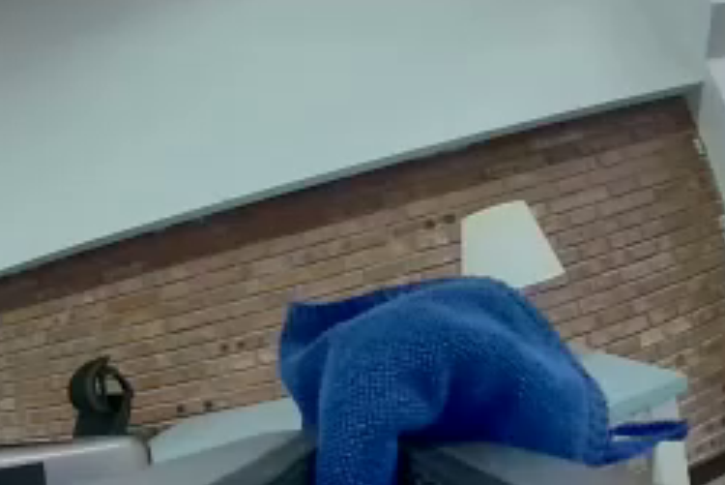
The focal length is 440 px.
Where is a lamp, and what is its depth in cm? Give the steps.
Pixel: (503, 239)
Endpoints: (462, 263), (542, 237)
Size in the image = sqrt((542 - 462)**2 + (263 - 237)**2) = 84 px
True size ~ 17.1 cm
Depth = focal length * true size / size in the image = 440 * 17.1 / 84 = 89.6 cm
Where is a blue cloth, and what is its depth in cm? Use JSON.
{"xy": [445, 358], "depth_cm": 9.8}
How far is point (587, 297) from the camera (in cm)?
139.4
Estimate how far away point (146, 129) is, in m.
1.481
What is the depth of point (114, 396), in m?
1.247
